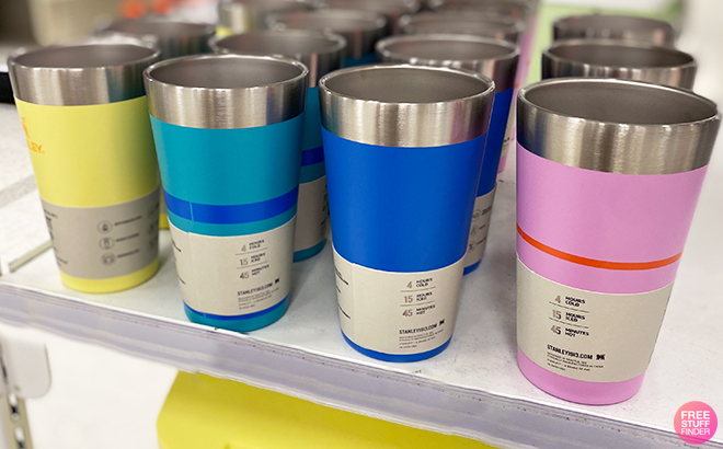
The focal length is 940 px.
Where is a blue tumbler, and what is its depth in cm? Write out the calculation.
Pixel: (402, 200)
Edges: (396, 360), (406, 67)
Size in the image = √((406 - 396)² + (360 - 67)²) = 293 px
Physical size ≈ 14.6 cm
Depth = focal length · physical size / size in the image = 940 · 14.6 / 293 = 46.8 cm
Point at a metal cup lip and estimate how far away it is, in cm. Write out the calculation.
Pixel: (618, 126)
Edges: (517, 115), (716, 133)
Size in the image = √((716 - 517)² + (133 - 115)²) = 200 px
Physical size ≈ 9.1 cm
Depth = focal length · physical size / size in the image = 940 · 9.1 / 200 = 42.8 cm
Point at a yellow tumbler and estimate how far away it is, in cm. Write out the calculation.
Pixel: (93, 159)
Edges: (71, 45), (115, 290)
Size in the image = √((115 - 71)² + (290 - 45)²) = 249 px
Physical size ≈ 13.9 cm
Depth = focal length · physical size / size in the image = 940 · 13.9 / 249 = 52.5 cm
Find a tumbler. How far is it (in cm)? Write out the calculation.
Pixel: (603, 227)
Edges: (574, 400), (627, 80)
Size in the image = √((627 - 574)² + (400 - 80)²) = 324 px
Physical size ≈ 15.3 cm
Depth = focal length · physical size / size in the image = 940 · 15.3 / 324 = 44.4 cm
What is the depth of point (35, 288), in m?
0.559
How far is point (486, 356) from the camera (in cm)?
51.4
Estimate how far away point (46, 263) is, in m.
0.594
